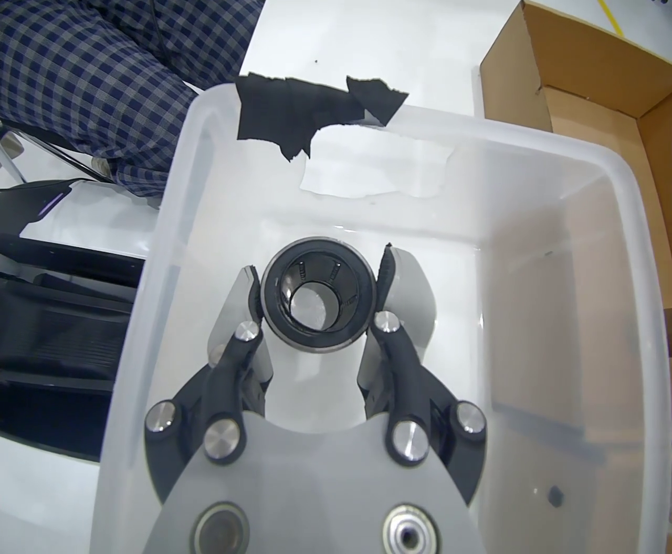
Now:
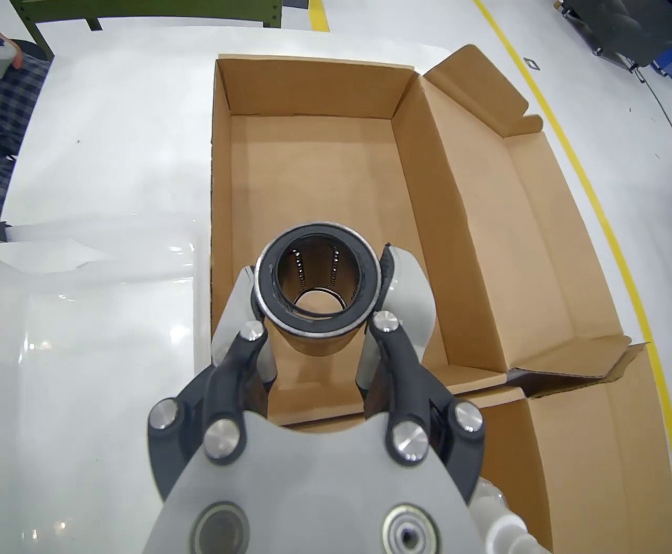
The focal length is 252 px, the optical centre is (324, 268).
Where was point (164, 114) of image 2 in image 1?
[408, 54]
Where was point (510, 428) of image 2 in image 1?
out of view
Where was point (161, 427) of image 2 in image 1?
on the gripper
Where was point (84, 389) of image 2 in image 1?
hidden
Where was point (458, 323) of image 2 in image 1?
out of view
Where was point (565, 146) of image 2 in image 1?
out of view
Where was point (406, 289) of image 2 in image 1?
moved
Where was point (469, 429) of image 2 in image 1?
on the gripper
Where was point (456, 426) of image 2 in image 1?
on the gripper
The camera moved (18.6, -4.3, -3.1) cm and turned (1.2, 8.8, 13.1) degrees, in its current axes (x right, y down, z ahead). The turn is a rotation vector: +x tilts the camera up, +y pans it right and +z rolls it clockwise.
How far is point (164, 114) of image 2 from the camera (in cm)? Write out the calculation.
Match in image 1: (408, 54)
Lens distortion: too large to triangulate
Depth by eye ~ 28.6 cm
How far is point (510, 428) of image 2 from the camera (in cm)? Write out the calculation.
Match in image 1: out of view, so can't triangulate
Depth by eye ~ 19.2 cm
